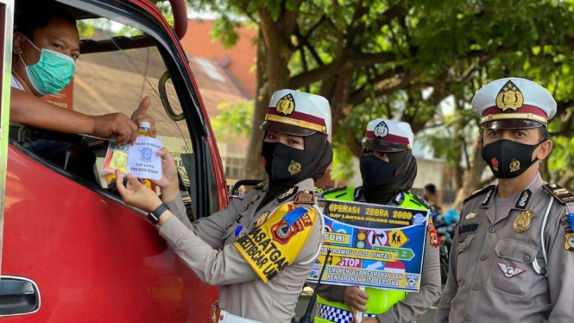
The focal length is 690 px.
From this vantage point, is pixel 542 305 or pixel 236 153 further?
pixel 236 153

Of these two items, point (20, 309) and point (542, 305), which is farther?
point (542, 305)

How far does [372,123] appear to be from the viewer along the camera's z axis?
3896 mm

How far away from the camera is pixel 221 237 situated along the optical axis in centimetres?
294

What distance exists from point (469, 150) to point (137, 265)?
1939cm

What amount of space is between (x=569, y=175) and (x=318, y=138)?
1765 centimetres

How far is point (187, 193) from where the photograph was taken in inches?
120

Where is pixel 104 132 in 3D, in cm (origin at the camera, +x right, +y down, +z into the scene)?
(-63, -10, 237)

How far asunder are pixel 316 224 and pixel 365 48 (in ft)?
28.7

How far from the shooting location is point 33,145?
2.21 meters

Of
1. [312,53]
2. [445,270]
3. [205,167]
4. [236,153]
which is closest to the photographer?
[205,167]

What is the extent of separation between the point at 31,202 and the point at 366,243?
1643 mm

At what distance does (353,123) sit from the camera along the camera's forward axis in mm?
12383

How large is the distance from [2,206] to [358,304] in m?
2.01

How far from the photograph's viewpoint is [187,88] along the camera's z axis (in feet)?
9.77

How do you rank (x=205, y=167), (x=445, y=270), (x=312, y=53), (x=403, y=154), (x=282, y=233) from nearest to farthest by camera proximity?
(x=282, y=233) → (x=205, y=167) → (x=403, y=154) → (x=445, y=270) → (x=312, y=53)

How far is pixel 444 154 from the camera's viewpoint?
55.1ft

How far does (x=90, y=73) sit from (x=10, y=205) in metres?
10.6

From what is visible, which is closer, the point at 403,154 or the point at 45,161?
the point at 45,161

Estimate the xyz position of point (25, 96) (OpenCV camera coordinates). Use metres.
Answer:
(-0.82, -0.20, 2.17)

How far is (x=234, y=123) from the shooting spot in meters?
15.3

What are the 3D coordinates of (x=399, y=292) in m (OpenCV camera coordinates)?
(0.56, 0.65, 3.46)

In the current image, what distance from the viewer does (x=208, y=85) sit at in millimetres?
29906
